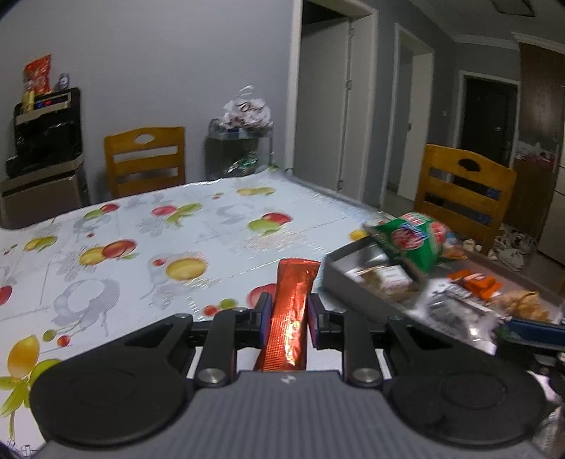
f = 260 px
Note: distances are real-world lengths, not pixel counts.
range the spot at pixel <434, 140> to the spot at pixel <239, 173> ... 3.06m
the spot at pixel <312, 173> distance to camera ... 2.87m
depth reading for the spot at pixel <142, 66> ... 1.03m
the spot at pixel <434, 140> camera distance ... 3.13m
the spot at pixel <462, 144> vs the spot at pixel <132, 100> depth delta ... 2.23m
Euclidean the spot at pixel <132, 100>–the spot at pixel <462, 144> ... 4.30m
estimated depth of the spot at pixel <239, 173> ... 1.45m
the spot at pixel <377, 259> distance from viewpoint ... 0.36m
